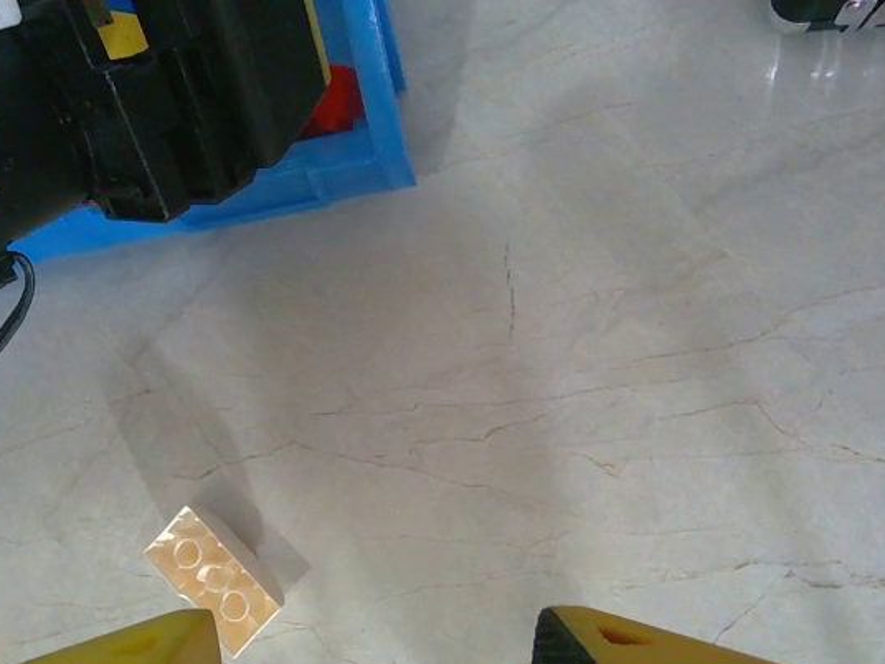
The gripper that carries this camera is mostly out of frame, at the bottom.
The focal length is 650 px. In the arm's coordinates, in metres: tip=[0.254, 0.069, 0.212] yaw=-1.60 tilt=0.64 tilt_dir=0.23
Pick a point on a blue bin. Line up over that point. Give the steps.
Blue bin: at (321, 172)
Spot straight below the gripper: (460, 546)
Offset right in the image ≈ -0.048 m
Offset up in the image ≈ 0.152 m
Image right, in the arm's axes = (cos(yaw), sin(yaw)) = (cos(-1.60), sin(-1.60)) = (-0.029, -1.000)
Image up, in the arm's axes = (-sin(yaw), cos(yaw)) = (1.000, -0.029)
Move = offset right × image right + offset up × image up = -0.048 × (-0.029, -1.000) + 0.152 × (1.000, -0.029) = (0.153, 0.044) m
New position = tip + move = (0.254, 0.069) + (0.153, 0.044) = (0.407, 0.113) m
Distance to move = √(0.153² + 0.044²) = 0.159 m
Lined up already (within 0.02 m)? 0.159 ≥ 0.02, so no
